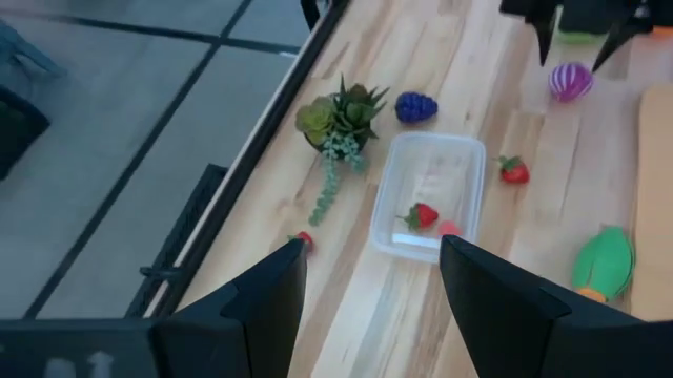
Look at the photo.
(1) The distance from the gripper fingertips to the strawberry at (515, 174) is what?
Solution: Approx. 39.6 cm
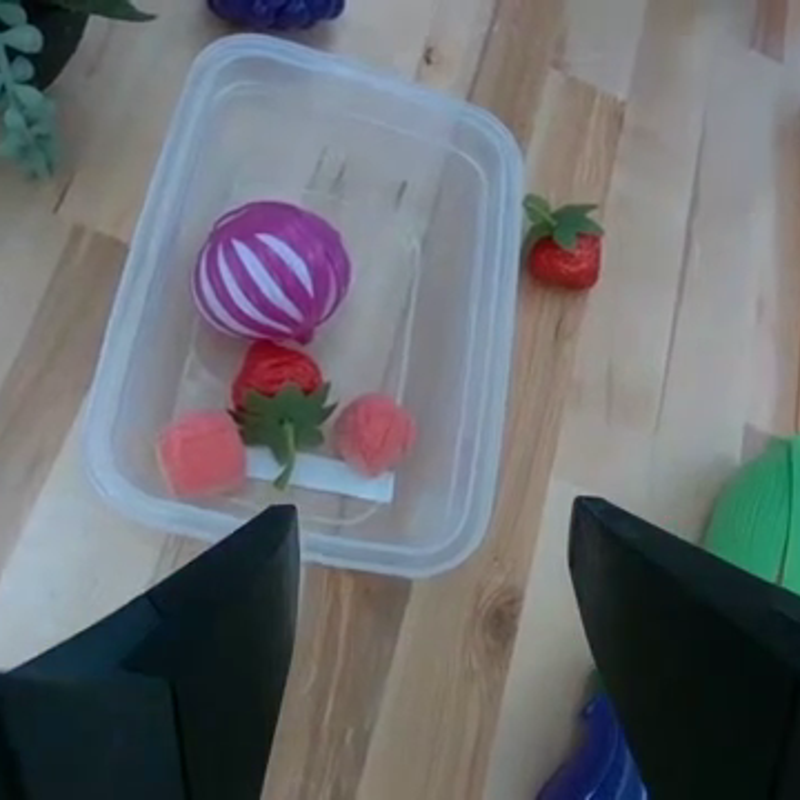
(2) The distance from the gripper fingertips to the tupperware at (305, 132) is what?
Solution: Approx. 24.2 cm
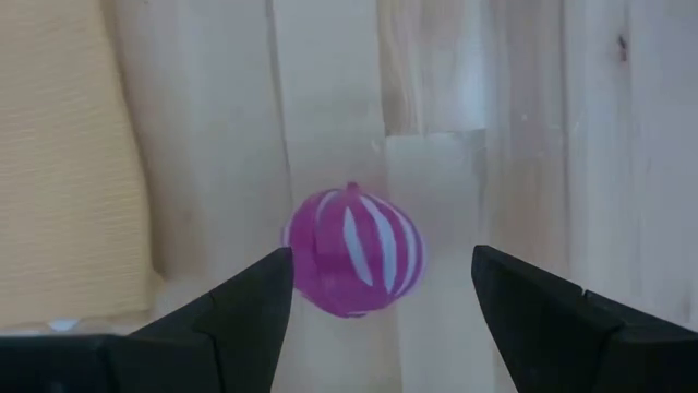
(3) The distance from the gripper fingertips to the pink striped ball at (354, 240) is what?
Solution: Approx. 1.1 cm
